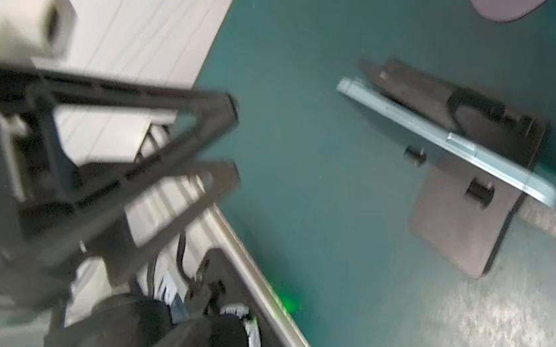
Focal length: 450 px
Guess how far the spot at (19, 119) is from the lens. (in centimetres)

approximately 18.6 cm

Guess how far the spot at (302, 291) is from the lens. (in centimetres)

approximately 43.4 cm

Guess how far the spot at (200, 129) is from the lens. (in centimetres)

approximately 19.9 cm

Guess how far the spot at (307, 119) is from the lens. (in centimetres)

approximately 45.2 cm

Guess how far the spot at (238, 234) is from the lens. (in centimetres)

approximately 51.6 cm

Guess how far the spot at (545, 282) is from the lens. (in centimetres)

approximately 25.9 cm

